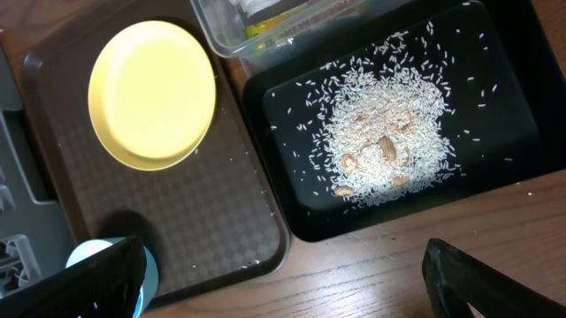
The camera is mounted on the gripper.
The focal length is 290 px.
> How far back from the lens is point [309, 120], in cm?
32.7
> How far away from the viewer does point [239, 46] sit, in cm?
24.4
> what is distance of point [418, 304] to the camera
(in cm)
30.8
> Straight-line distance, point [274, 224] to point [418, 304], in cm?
17.9
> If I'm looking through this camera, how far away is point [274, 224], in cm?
34.2
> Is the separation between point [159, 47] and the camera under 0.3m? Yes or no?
no
